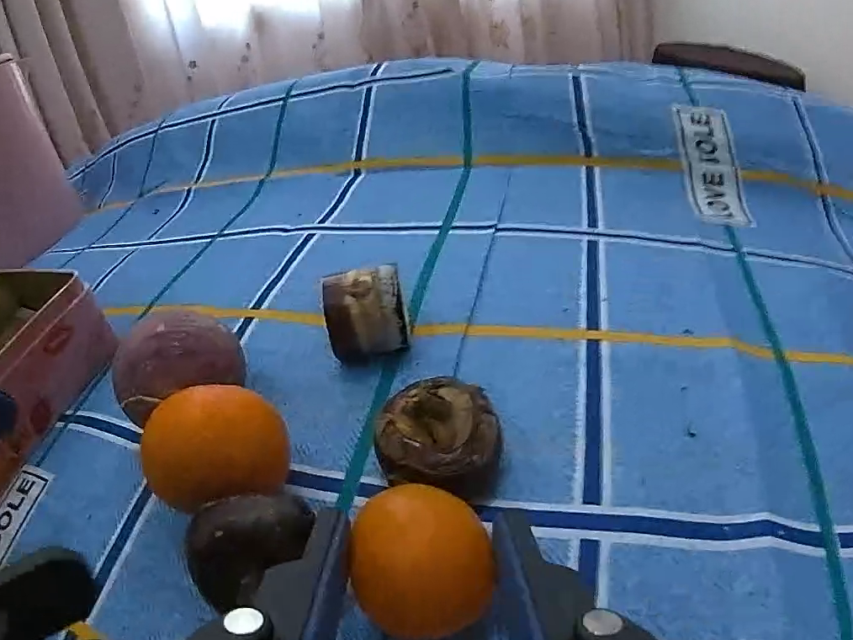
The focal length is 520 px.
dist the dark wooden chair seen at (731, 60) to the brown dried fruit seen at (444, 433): 80.7 inches.
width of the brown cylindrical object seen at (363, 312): 1.1 inches.
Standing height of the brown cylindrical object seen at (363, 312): 1.2 inches.
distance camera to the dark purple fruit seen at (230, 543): 4.7 inches.
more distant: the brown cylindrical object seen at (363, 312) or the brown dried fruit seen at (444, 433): The brown cylindrical object.
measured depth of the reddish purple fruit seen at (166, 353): 6.2 inches.
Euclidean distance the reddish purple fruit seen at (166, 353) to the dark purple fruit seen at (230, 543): 2.9 inches.
